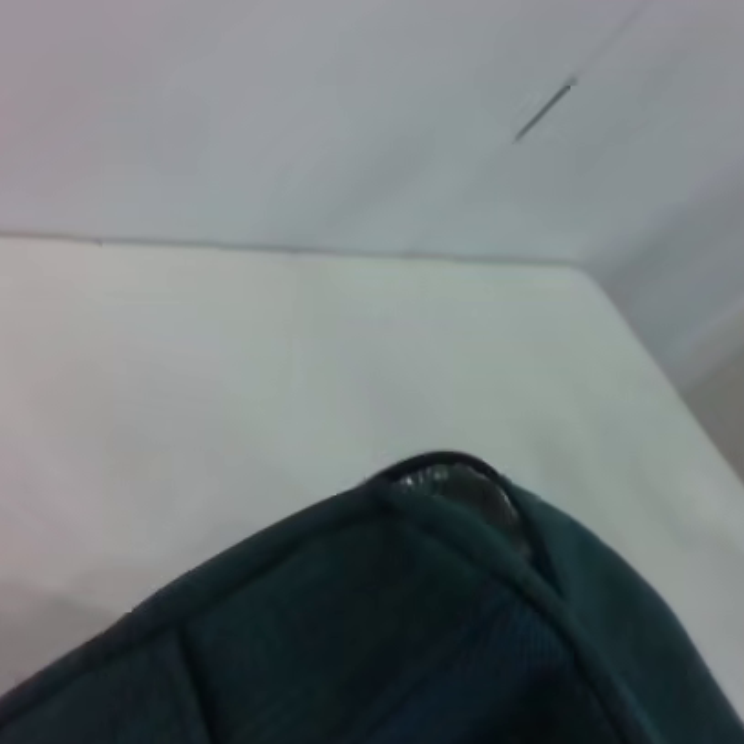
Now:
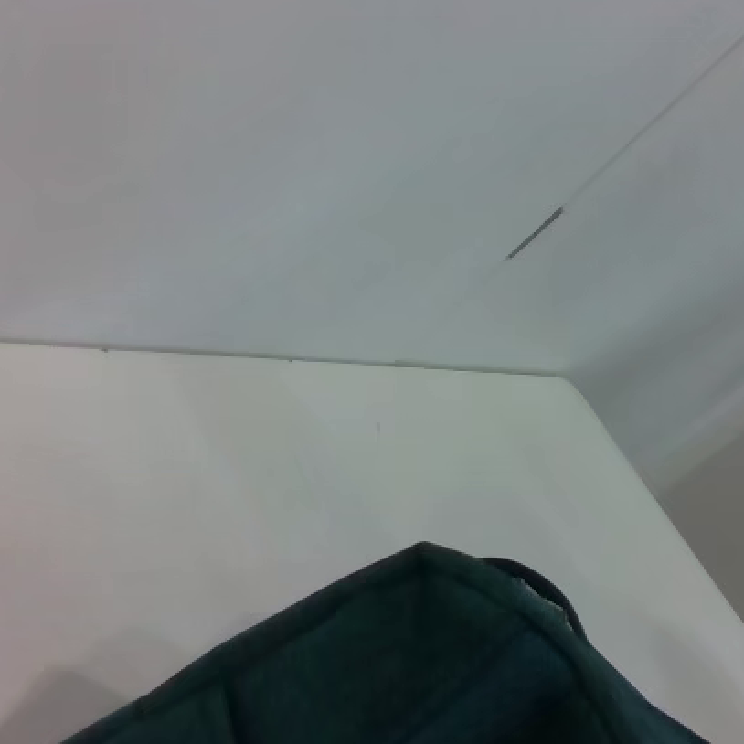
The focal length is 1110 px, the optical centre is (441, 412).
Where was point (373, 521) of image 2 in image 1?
[383, 416]
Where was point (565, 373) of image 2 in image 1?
[582, 265]
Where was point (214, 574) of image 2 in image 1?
[219, 471]
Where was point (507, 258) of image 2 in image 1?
[513, 141]
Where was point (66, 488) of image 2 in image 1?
[62, 387]
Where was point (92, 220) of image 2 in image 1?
[69, 105]
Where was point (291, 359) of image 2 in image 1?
[293, 253]
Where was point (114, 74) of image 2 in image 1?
out of view
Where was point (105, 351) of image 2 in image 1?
[97, 248]
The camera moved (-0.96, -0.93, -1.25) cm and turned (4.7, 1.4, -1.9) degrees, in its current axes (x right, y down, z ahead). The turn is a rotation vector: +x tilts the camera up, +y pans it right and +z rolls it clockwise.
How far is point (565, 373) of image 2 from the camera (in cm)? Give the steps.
Match in image 1: (582, 265)
Lens distortion: small
Corrected for the turn = (582, 265) rotated by (-4.7, -1.4, 1.9) degrees = (557, 361)
Parallax in y = 361 - 373 = -12 px
Pixels from centre = 361 - 412 = -51 px
Depth = (focal length · move down - pixels from centre · move ahead) / parallax = (1110 · (-0.93) - (-51) · (-1.25)) / (-12) = (-1032.3 - 63.75) / (-12) = -1096.05 / (-12) = 91.3 cm
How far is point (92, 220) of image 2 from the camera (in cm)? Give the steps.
Match in image 1: (69, 105)
Lens distortion: small
Corrected for the turn = (69, 105) rotated by (-4.7, -1.4, 1.9) degrees = (55, 187)
Parallax in x = 55 - 92 = -37 px
Pixels from centre = 55 - 441 = -386 px
Depth = (focal length · move right - pixels from centre · move ahead) / parallax = (1110 · (-0.96) - (-386) · (-1.25)) / (-37) = (-1065.6 - 482.5) / (-37) = -1548.1 / (-37) = 41.8 cm
